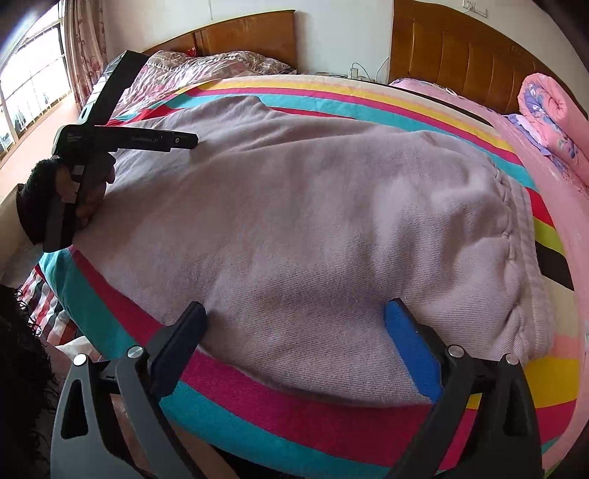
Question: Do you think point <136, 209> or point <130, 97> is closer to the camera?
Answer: point <136, 209>

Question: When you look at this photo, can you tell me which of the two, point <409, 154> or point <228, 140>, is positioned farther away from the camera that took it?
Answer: point <228, 140>

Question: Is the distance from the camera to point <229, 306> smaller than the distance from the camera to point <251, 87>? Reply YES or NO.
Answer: YES.

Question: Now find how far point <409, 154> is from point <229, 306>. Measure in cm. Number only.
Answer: 17.0

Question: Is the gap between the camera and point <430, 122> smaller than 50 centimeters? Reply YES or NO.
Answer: YES.

